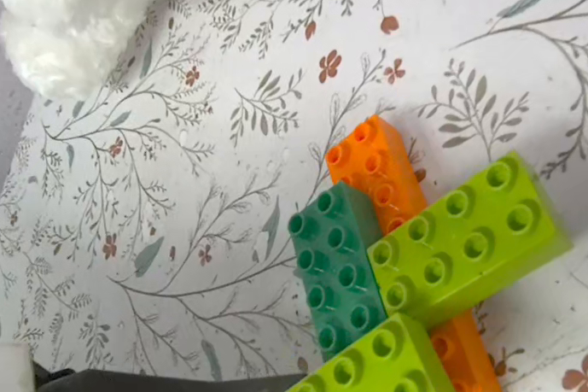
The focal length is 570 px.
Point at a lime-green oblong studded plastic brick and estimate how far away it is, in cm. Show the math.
Pixel: (487, 234)
Edges: (381, 297), (545, 197)
Size in pixels = √((545 − 381)² + (297 − 197)²) = 192 px
True size ≈ 6.3 cm
Depth = focal length × true size / size in pixels = 570 × 6.3 / 192 = 18.7 cm
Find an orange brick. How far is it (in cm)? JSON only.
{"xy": [368, 162], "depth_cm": 24.5}
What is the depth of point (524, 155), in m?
0.228
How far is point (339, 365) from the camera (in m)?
0.188
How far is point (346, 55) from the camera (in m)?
0.305
